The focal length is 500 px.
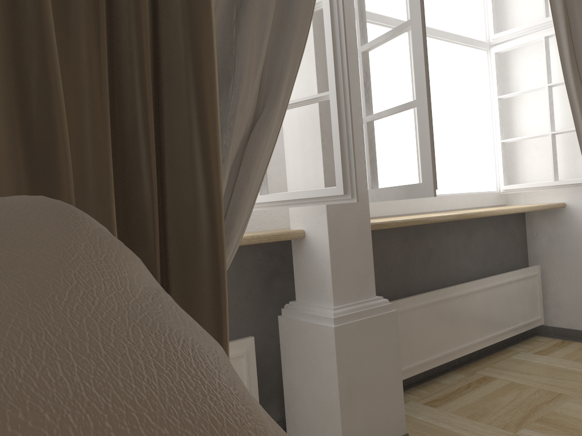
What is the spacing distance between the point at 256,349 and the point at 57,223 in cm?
170

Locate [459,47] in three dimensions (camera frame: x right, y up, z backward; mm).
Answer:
(1006, 1020, -3010)

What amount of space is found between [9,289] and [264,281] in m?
1.74

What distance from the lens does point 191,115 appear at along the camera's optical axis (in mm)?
848

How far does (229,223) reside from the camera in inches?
39.6

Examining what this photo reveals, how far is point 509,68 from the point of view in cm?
313

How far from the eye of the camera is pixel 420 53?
65.4 inches

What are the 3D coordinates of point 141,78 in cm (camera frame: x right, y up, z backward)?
(-25, 23, -84)

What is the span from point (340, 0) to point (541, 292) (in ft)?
7.54

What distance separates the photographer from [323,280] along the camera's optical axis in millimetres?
1677

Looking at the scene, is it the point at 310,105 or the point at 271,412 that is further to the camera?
the point at 271,412

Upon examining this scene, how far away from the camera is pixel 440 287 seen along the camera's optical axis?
258 centimetres

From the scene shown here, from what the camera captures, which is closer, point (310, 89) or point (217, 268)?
point (217, 268)

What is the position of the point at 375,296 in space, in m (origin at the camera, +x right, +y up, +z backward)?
(0.30, -0.28, -1.77)

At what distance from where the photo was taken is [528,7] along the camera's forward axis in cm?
301

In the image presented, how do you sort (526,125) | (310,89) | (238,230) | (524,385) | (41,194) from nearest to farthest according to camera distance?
(41,194) < (238,230) < (310,89) < (524,385) < (526,125)

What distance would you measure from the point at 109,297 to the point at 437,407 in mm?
2153

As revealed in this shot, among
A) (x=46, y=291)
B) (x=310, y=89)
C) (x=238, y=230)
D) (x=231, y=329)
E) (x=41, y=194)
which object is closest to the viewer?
(x=46, y=291)

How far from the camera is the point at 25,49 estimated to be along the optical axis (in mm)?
701

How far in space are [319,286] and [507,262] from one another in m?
1.74

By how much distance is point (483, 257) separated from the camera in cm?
282

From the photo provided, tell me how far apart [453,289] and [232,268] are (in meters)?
1.20

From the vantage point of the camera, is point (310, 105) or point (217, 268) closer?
point (217, 268)
